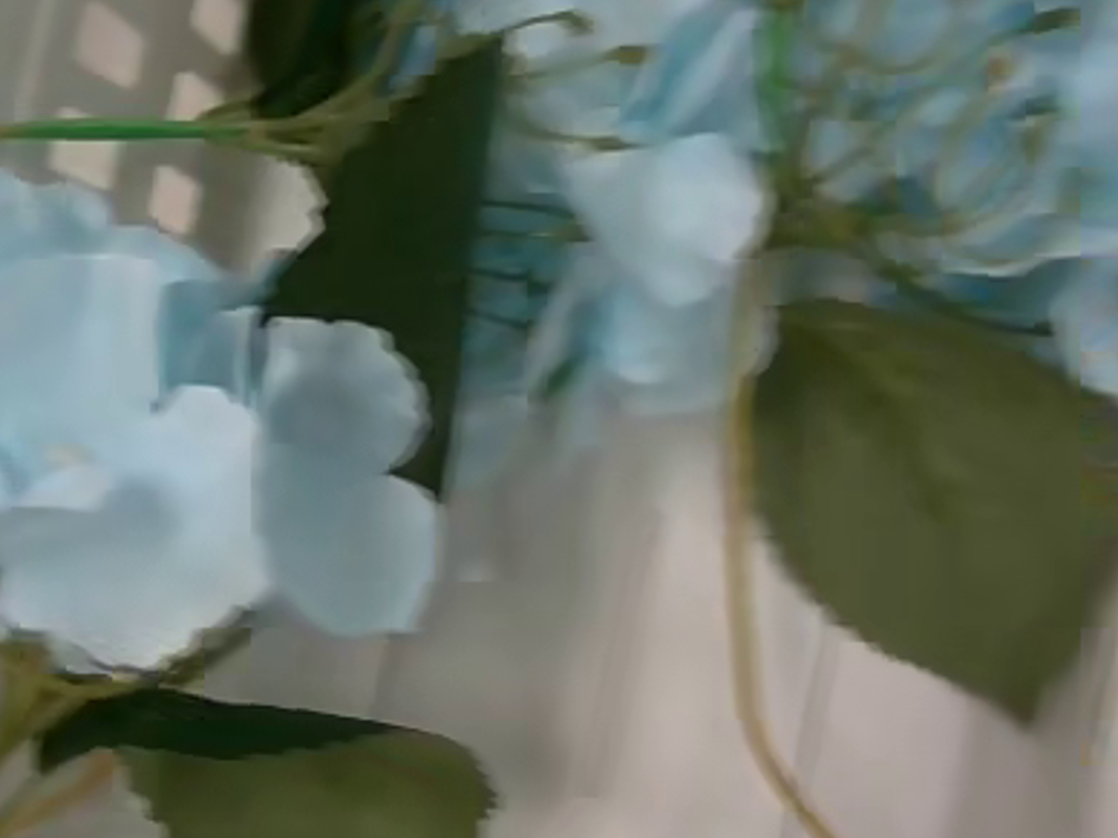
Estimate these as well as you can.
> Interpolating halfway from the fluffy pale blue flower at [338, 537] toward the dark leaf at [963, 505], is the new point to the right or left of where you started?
Right.
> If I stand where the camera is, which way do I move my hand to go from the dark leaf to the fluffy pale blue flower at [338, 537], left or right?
Left.
